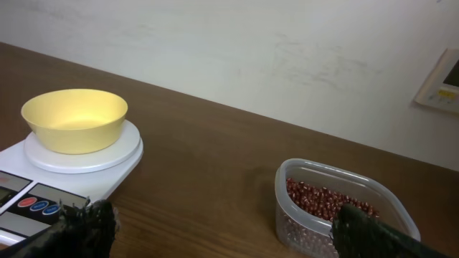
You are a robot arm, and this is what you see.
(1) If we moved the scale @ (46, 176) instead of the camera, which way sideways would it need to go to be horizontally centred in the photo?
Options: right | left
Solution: right
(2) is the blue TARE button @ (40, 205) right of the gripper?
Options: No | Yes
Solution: No
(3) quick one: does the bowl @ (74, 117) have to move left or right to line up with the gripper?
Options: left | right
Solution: right
